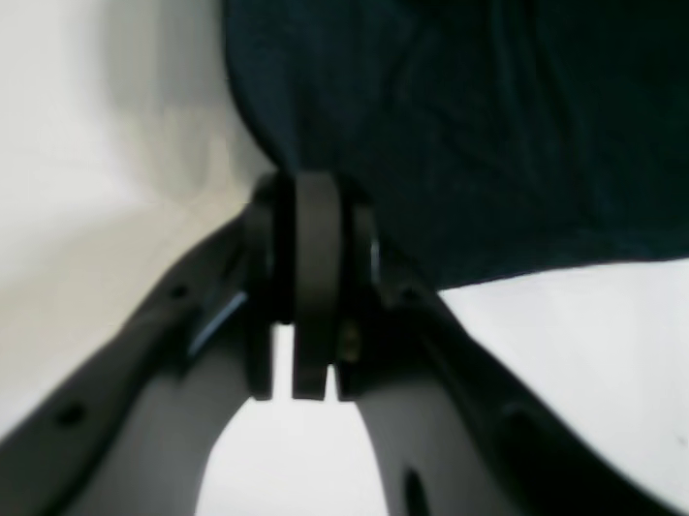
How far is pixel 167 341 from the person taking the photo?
0.238 ft

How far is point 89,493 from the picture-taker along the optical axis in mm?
52

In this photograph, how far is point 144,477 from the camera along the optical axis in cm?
6.5

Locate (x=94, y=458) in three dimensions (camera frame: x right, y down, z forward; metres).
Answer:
(-0.027, 0.021, 0.054)

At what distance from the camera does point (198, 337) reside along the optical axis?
75 millimetres

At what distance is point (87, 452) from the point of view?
55mm

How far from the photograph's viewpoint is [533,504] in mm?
54

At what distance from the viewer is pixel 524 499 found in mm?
55

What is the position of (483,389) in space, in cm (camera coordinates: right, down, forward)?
(1.7, 1.7, 6.8)

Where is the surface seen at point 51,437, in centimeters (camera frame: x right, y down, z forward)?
(-3.3, 2.0, 5.6)

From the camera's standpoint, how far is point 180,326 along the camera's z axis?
0.248ft

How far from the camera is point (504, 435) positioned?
0.206 feet
